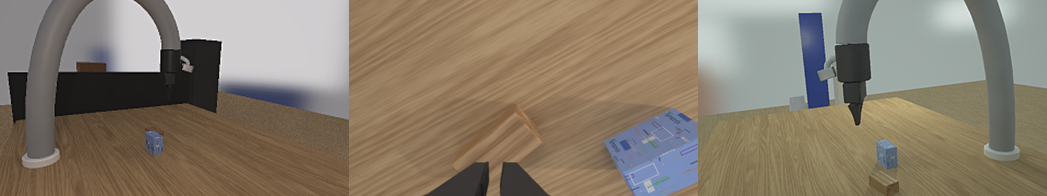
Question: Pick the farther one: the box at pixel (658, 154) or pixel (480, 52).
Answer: pixel (480, 52)

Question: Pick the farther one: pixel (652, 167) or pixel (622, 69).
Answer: pixel (622, 69)

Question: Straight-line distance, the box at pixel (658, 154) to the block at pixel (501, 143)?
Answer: 11.6 cm

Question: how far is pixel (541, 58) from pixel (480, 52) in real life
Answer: 5.0 cm

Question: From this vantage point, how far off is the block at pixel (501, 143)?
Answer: 24.3 cm

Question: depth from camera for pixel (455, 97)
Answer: 26.1 cm

